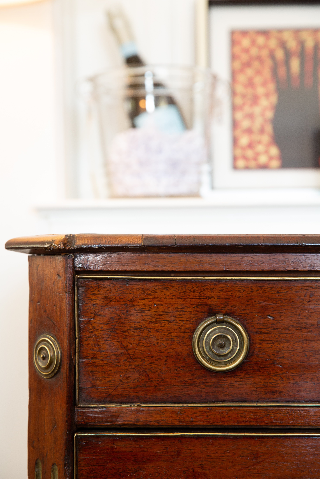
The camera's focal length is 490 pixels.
**Along whichever side is longest, how long is the brass trim strip at [76, 340]?**
5.5 inches

**Tell me how wide the glass ice bucket at [154, 128] is.**
8.3 inches

**Which is more close to camera, the bottle neck at [124, 36] or the brass rosette at [220, 343]?**
the brass rosette

**Set the gripper width for the brass rosette at [220, 343]: how wide is it?**
2.4 inches

**Could you tell me whether the bottle neck at [124, 36] would fit into a gap 1.8 inches wide? Write 1 for yes and 0 for no.**
1

